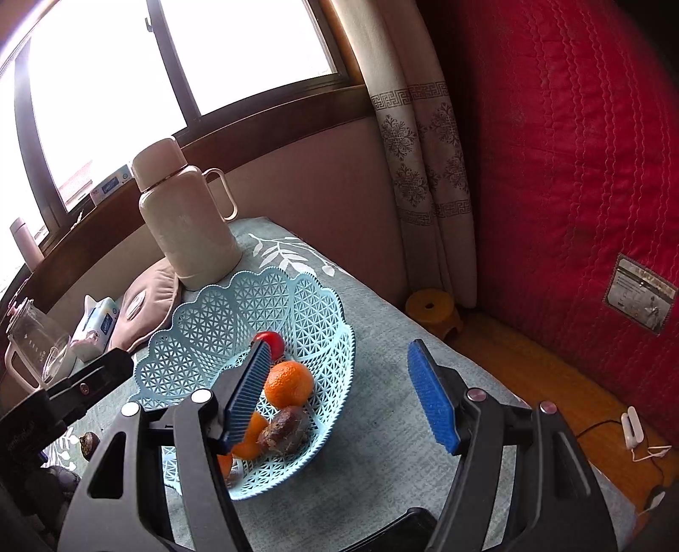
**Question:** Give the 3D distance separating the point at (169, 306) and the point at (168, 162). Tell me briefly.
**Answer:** Around 21.2 centimetres.

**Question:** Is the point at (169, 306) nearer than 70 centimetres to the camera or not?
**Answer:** yep

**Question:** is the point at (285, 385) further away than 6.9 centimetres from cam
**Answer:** yep

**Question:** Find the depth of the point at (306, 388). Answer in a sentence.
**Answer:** It's roughly 17.5 centimetres from the lens.

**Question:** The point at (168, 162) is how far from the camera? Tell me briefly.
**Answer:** Estimated at 29.7 centimetres.

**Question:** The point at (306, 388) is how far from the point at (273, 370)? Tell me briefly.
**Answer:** Best guess: 2.9 centimetres.

